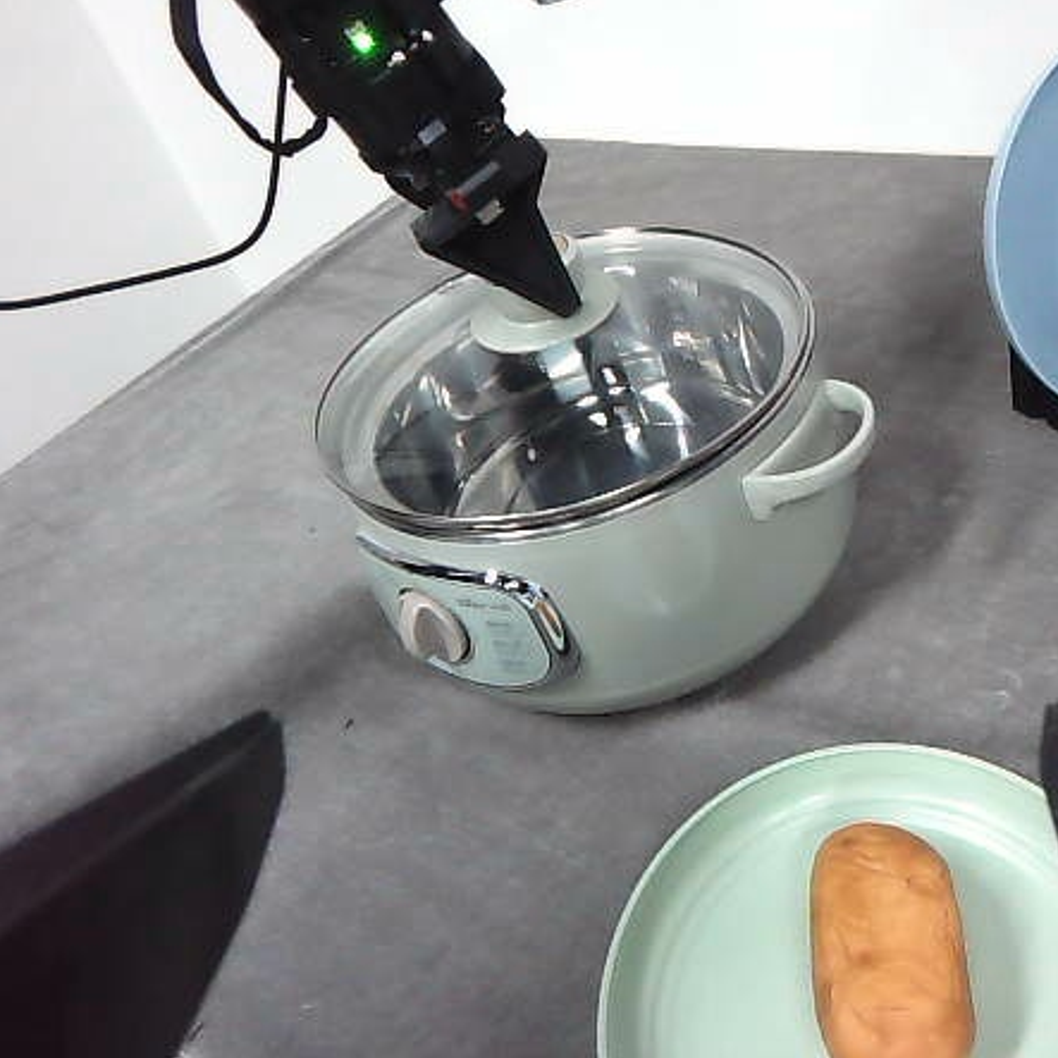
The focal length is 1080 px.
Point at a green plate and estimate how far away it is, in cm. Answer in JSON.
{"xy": [708, 966], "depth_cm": 41.2}
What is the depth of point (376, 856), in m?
0.498
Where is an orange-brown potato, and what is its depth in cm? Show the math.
Location: (889, 951)
Endpoints: (813, 942), (963, 942)
Apparent size = 963 - 813 = 150 px
Actual size ≈ 5.0 cm
Distance from the camera = focal length · actual size / apparent size = 1080 · 5.0 / 150 = 36.0 cm
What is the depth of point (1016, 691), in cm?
47.8
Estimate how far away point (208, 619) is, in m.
0.659
